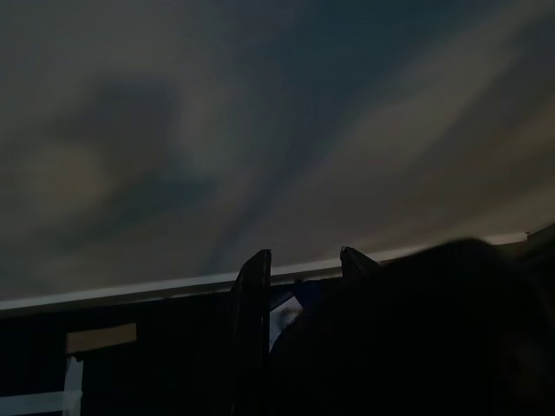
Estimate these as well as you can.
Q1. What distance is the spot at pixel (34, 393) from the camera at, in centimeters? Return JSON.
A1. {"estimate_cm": 39}

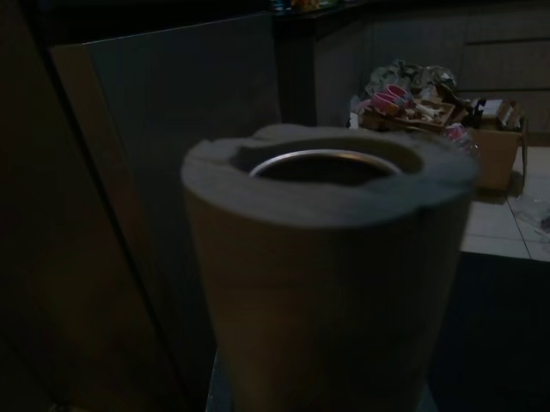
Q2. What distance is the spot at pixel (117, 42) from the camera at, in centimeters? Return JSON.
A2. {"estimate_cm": 31}

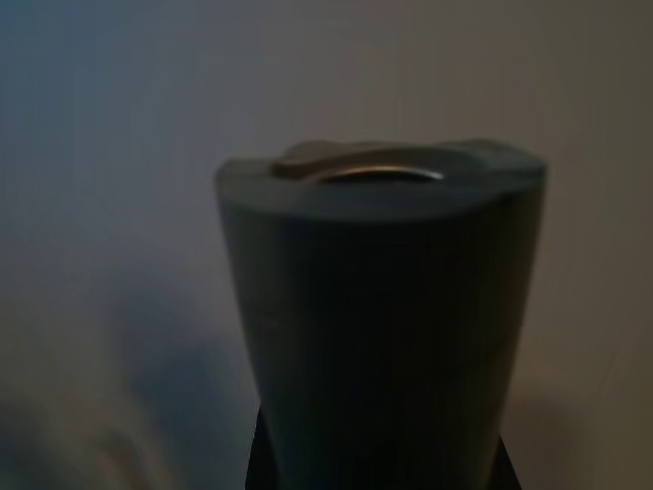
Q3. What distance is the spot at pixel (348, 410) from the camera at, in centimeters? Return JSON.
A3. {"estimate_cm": 7}

